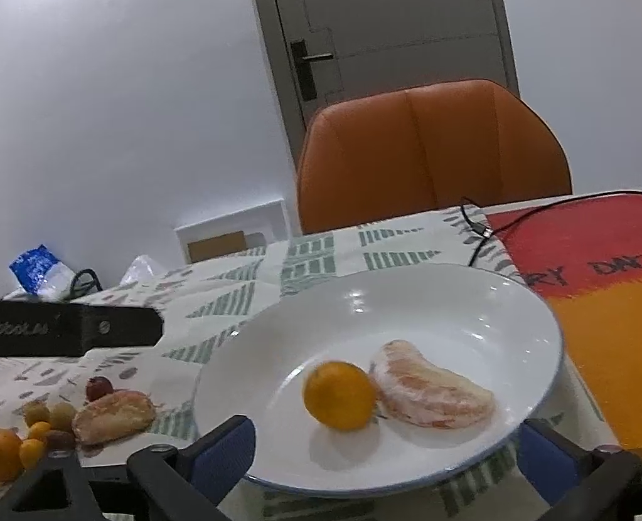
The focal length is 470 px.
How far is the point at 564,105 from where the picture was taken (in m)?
1.246

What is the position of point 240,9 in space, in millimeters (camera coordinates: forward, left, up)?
(1573, 326, 948)

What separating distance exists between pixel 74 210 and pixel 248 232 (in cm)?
82.4

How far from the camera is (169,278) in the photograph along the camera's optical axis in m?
0.600

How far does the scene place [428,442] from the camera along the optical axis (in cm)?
21.4

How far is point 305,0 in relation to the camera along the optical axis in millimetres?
1550

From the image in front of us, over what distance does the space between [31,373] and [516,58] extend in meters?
1.742

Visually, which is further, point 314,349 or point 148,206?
point 148,206

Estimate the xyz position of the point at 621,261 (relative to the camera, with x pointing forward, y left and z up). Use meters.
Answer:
(0.350, -0.261, 0.005)

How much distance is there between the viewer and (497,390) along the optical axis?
226 mm

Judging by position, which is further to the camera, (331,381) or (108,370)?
(108,370)

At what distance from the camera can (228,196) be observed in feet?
5.994

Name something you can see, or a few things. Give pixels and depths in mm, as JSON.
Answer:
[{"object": "white plate", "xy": [433, 298], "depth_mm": 311}, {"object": "peeled pomelo segment", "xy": [433, 395], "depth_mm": 220}, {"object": "orange chair", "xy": [433, 147], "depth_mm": 818}]

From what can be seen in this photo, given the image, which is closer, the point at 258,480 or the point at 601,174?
the point at 258,480

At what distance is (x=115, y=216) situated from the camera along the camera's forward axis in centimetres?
187.8

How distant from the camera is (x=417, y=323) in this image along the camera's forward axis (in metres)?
0.308

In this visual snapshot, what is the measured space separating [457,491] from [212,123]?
68.55 inches

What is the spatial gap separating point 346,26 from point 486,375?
5.335 ft
